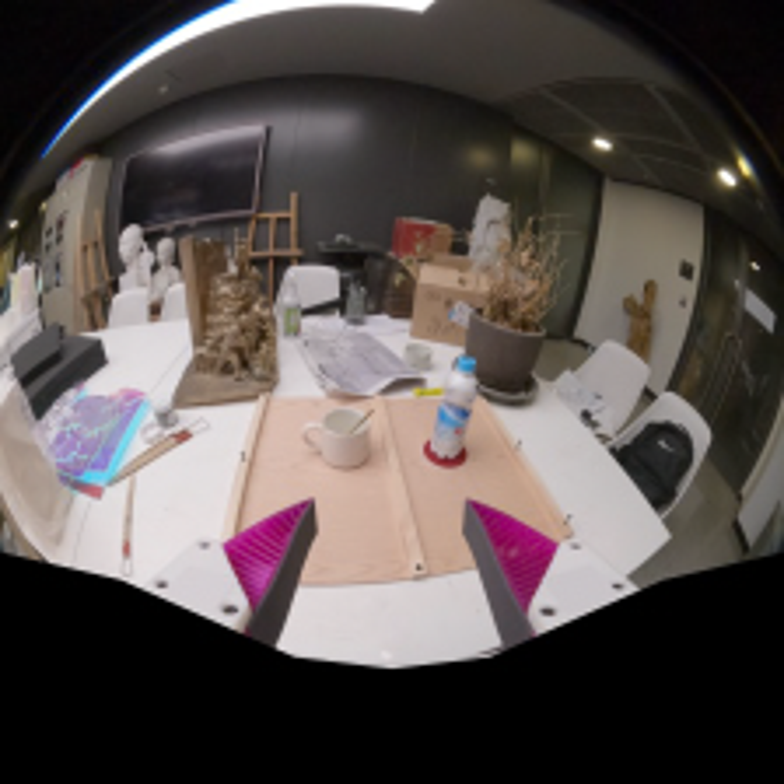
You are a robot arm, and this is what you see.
<question>What does the white cup located at <330, 435> measure across?
a) 104 millimetres b) 49 millimetres c) 23 millimetres d) 11 millimetres</question>
<answer>a</answer>
<question>Is the small wooden easel located at <292, 215> nearer to the camera than the potted plant located at <505, 341>, or the other way round?
a) the small wooden easel b) the potted plant</question>
<answer>b</answer>
<question>From this vantage point, how far off is the white cup located at <330, 435>?
a) 255 millimetres b) 504 millimetres</question>
<answer>b</answer>
